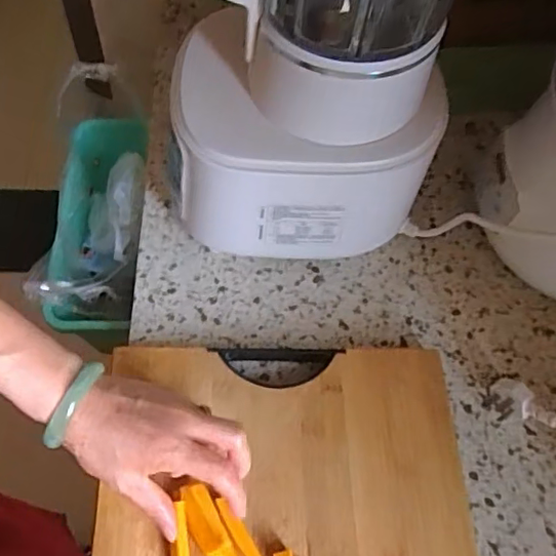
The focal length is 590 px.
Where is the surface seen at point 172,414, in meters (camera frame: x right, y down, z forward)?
(-0.076, 0.095, 0.422)

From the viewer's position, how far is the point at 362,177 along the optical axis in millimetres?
475

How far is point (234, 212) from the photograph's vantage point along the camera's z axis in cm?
52.1

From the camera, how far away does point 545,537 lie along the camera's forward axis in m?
0.516

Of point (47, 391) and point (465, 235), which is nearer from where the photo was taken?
point (47, 391)

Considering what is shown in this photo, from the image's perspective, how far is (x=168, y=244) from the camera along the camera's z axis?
1.977 ft

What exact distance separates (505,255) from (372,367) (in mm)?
177

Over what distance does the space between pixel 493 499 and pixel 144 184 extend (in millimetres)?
451

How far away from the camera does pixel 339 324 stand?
0.583 meters

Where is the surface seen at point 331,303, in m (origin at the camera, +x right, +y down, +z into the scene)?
(0.051, 0.022, 0.593)

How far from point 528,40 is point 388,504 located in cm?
58.2

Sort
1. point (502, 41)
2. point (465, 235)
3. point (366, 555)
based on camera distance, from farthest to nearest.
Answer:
point (502, 41) → point (465, 235) → point (366, 555)

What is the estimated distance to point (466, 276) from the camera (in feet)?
2.021

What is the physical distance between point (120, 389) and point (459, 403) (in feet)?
1.003

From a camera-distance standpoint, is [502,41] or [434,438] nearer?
[434,438]

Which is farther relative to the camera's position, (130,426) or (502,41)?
(502,41)

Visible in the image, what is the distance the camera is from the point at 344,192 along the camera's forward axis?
48.8cm

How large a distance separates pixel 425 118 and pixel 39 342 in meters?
0.343

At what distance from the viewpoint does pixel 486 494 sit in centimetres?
52.7

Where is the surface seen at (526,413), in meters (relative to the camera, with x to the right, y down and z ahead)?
(0.208, 0.112, 0.534)

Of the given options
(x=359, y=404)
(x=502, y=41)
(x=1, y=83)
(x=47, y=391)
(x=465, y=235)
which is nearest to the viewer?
(x=47, y=391)

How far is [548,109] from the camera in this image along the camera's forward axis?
0.518m

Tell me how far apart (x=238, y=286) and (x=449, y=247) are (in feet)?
0.735
